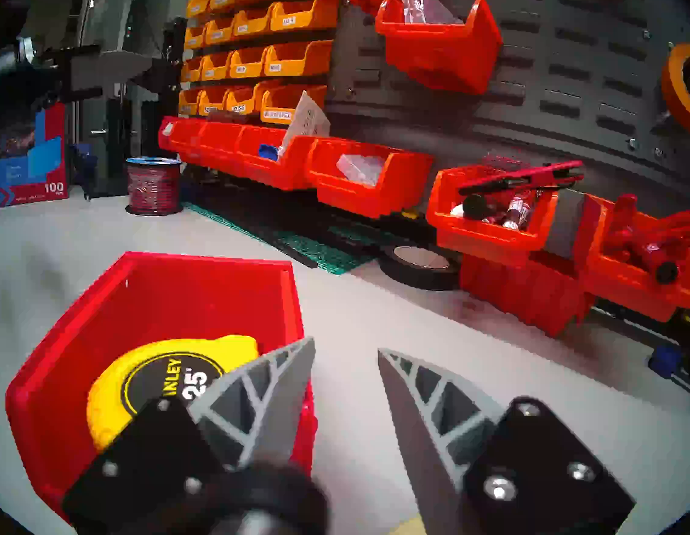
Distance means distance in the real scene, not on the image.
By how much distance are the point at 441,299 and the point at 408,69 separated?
0.877ft

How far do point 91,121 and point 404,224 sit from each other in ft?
5.010

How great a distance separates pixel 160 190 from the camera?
0.461 metres

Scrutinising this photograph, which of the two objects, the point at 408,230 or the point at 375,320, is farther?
the point at 408,230

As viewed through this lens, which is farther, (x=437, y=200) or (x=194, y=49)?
(x=194, y=49)

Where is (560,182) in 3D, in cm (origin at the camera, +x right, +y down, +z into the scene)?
(18.0, -7.2, 22.6)

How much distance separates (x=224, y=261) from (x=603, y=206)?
281 mm

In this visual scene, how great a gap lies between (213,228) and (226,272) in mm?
312

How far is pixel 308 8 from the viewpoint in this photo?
0.455 m

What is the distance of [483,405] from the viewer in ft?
0.250

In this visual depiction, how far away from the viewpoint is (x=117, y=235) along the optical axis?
1.217ft

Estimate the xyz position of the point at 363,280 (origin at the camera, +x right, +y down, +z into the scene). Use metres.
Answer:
(0.023, 0.016, 0.370)

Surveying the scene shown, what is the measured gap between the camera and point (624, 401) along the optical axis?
217mm

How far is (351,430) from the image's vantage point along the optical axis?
171mm

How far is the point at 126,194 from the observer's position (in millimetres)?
549

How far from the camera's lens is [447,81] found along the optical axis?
32.6 centimetres

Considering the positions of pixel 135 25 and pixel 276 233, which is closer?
pixel 276 233

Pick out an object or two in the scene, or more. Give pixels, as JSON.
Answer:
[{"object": "tape measure", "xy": [160, 385]}, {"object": "storage box", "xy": [89, 334]}]
